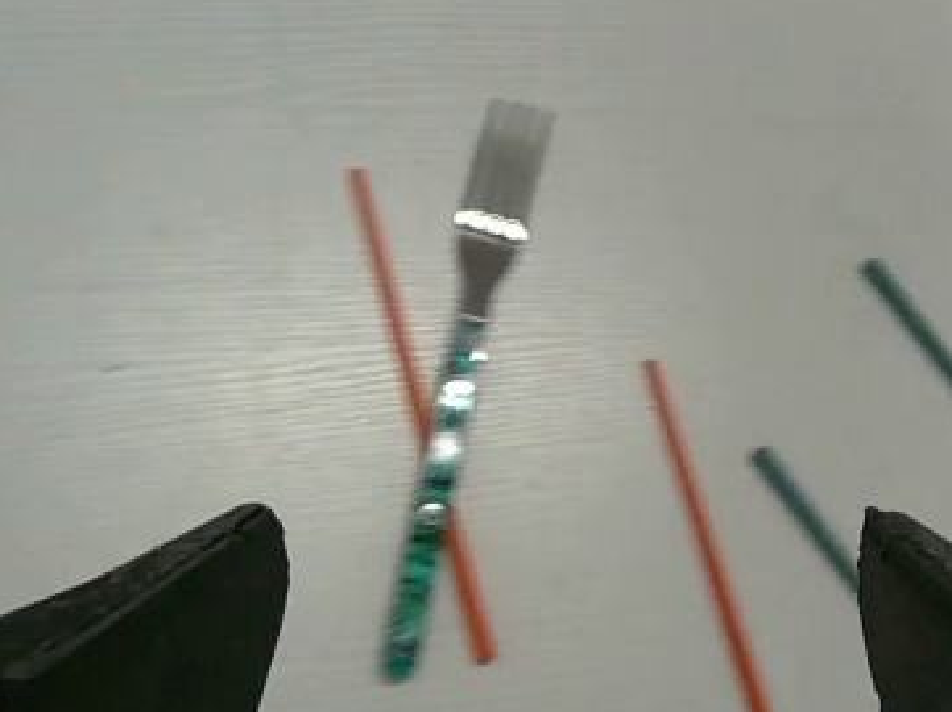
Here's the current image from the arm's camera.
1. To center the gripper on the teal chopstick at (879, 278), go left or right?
right
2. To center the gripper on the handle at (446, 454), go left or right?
left
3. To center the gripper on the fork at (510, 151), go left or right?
left
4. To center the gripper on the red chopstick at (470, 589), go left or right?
left
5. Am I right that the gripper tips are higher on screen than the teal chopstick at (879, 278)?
Nope.
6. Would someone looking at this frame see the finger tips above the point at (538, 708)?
Yep.
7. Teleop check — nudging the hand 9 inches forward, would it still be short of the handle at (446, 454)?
Nope.
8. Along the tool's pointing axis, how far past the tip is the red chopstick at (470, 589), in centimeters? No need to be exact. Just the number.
10
